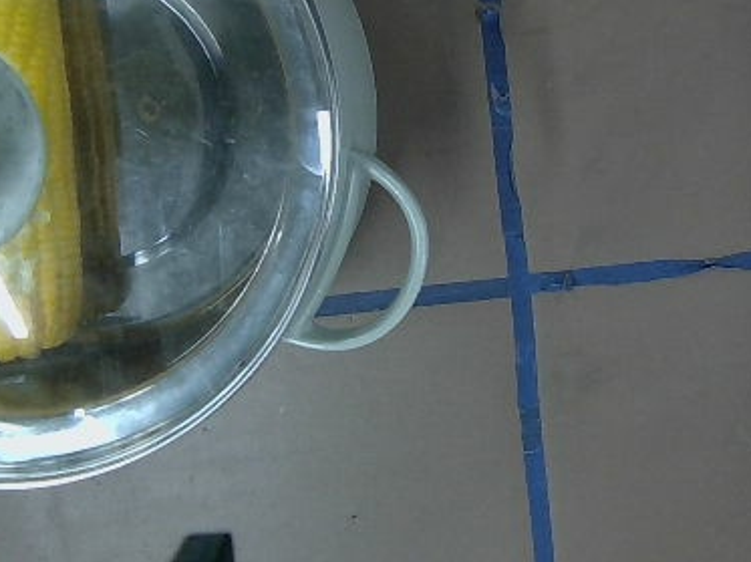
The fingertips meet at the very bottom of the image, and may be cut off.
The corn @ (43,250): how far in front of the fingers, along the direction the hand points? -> 17.8 cm.
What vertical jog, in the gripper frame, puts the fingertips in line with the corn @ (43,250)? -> Up by 2.7 cm.
